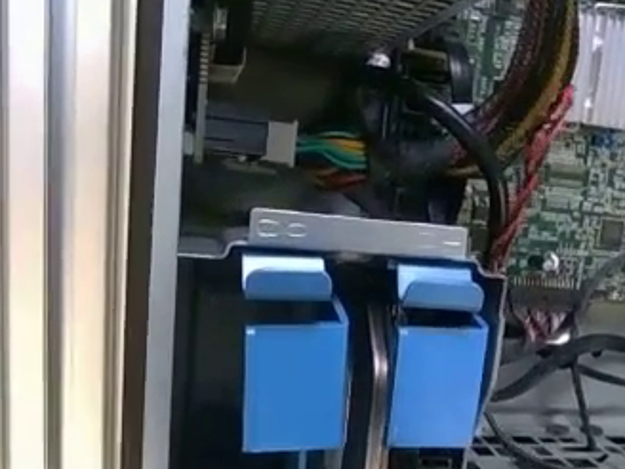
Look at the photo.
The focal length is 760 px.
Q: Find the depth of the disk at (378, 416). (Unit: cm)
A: About 15.7cm from the camera.
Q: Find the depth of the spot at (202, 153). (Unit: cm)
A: About 15.4cm from the camera.
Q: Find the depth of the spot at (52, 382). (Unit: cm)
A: About 29.4cm from the camera.
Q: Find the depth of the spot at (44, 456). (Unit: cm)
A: About 29.4cm from the camera.
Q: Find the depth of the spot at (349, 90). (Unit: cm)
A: About 27.1cm from the camera.
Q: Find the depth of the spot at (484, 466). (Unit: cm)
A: About 27.0cm from the camera.
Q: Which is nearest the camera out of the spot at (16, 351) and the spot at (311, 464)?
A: The spot at (311, 464) is nearer the lens.
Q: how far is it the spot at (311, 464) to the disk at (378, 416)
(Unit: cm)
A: About 3.9cm, straight-line.
